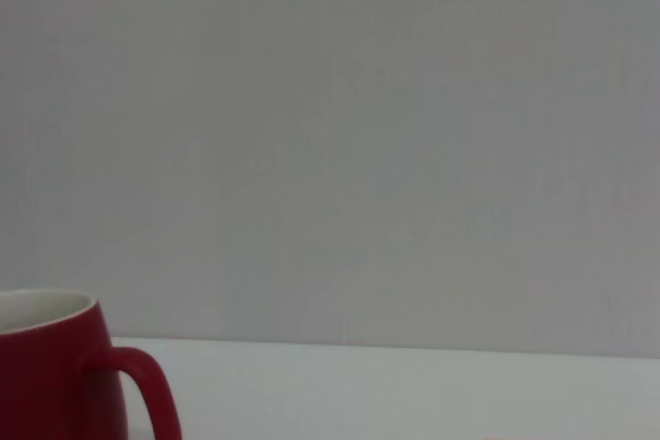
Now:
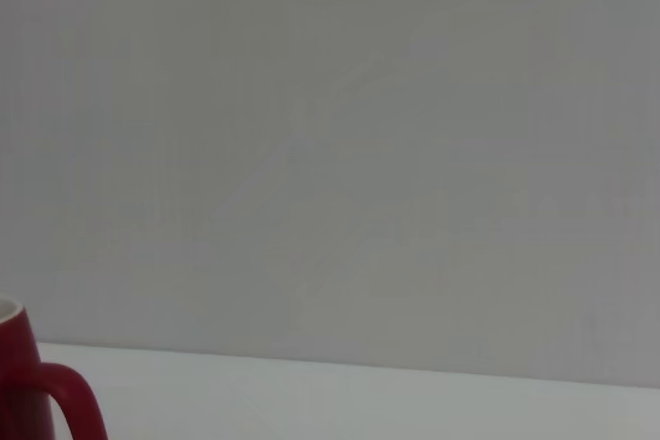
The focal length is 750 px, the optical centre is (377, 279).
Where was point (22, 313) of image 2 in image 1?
[97, 305]
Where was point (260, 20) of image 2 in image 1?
[287, 30]
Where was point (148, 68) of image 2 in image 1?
[185, 79]
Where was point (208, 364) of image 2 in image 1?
[249, 350]
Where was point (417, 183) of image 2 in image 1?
[437, 175]
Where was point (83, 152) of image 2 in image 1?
[128, 158]
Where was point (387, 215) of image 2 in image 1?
[410, 206]
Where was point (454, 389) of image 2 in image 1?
[479, 365]
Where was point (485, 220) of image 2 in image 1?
[502, 207]
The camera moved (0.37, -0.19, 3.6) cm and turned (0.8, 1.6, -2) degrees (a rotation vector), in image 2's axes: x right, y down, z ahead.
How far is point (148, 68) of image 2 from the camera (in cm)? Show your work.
In image 1: (185, 79)
Lens distortion: small
Without the rotation = (185, 79) rotated by (-0.8, -1.6, 2) degrees = (170, 82)
Disparity in x = 170 - 148 = 22 px
Pixels from centre = 170 - 377 = -207 px
Depth = (focal length * move right - pixels from centre * move ahead) / disparity = (750 * 0.37 - (-207) * 3.6) / 22 = (277.5 - (-745.2)) / 22 = 1022.7 / 22 = 46.5 cm
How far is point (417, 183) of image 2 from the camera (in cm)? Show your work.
In image 1: (437, 175)
Lens distortion: small
Without the rotation = (437, 175) rotated by (-0.8, -1.6, 2) degrees = (419, 188)
Disparity in y = 188 - 183 = 5 px, too small to triangulate
Depth ≈ 45.8 cm
